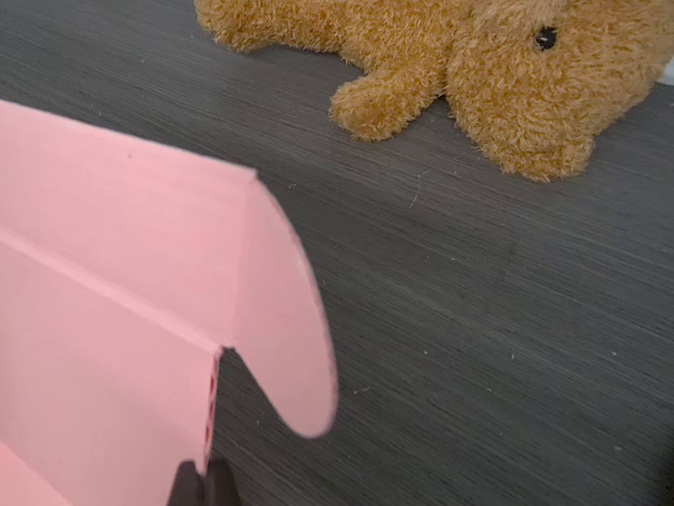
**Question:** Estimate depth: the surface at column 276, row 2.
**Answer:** About 337 mm.

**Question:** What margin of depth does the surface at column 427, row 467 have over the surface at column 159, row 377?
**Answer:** About 140 mm.

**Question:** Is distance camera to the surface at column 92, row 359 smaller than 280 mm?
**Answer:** Yes.

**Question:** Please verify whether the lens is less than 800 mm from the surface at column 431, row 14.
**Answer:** Yes.

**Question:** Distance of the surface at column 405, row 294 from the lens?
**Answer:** About 296 mm.

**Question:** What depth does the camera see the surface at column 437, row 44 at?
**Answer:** About 340 mm.

